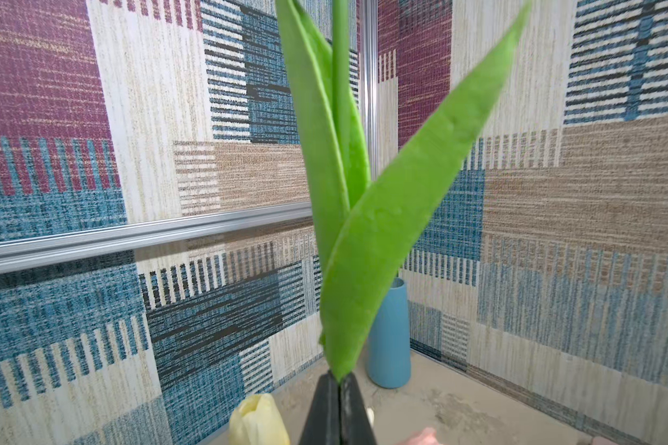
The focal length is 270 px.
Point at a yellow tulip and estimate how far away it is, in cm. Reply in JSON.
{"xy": [259, 440], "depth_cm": 14.3}
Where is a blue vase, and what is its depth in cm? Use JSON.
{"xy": [388, 365], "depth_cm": 58.5}
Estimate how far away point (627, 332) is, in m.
0.464
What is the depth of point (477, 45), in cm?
53.6
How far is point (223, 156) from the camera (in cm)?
49.2
